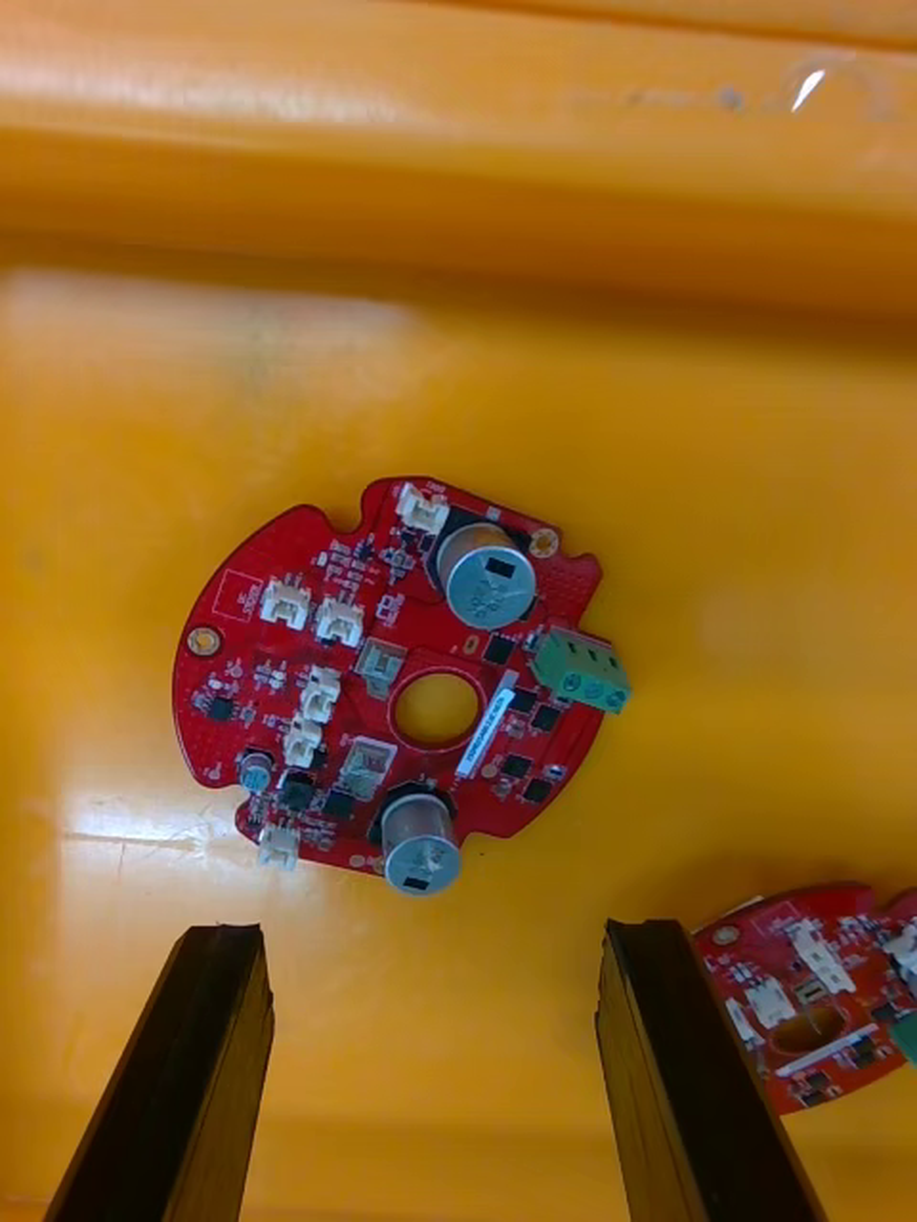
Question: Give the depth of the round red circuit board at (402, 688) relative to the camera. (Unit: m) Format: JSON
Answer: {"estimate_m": 0.157}

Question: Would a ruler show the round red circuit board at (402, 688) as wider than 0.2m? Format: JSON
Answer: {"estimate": false}

